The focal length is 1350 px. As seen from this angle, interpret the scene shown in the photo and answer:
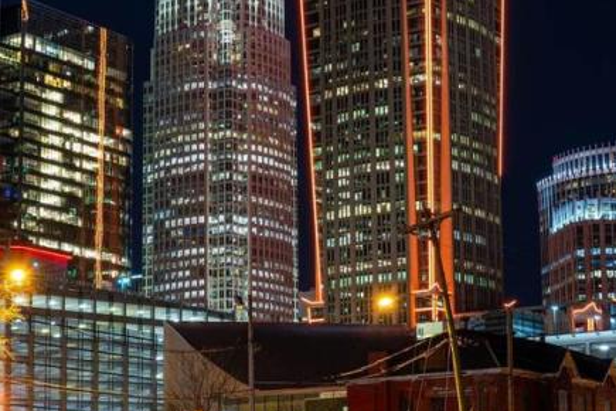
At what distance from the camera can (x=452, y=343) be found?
39.2 m

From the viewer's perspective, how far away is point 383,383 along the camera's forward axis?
244ft

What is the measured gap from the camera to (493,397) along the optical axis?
70730 millimetres

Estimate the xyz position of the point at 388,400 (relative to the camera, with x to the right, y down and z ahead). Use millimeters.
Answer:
(4444, 10736, 74138)

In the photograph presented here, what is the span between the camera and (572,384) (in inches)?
2921

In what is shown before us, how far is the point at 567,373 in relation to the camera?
73742 millimetres

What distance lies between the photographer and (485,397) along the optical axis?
71.2 m

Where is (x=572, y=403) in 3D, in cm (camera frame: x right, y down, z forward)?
(1446, 1080, 7379)

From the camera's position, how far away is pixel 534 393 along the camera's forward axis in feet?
235

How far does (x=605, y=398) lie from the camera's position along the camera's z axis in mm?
77486

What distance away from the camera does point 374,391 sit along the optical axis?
74.9 metres
